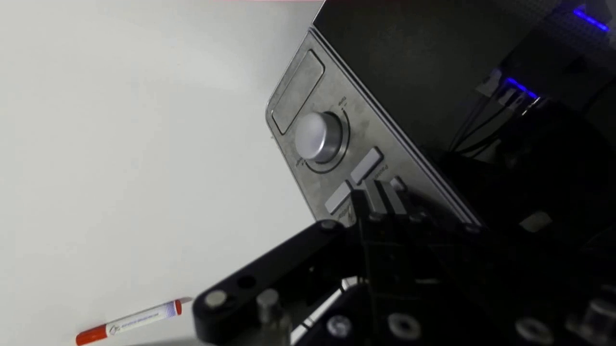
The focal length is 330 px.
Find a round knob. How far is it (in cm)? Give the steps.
Position in the image: (319, 130)
Edge pixels: (315, 161), (321, 113)
Span in pixels = sqrt((321 - 315)^2 + (161 - 113)^2) = 48 px
Physical span ≈ 2.9 cm
Depth = focal length * physical span / span in pixels = 330 * 2.9 / 48 = 19.9 cm
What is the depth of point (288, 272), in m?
0.098
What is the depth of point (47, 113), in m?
0.219
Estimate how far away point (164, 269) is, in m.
0.422
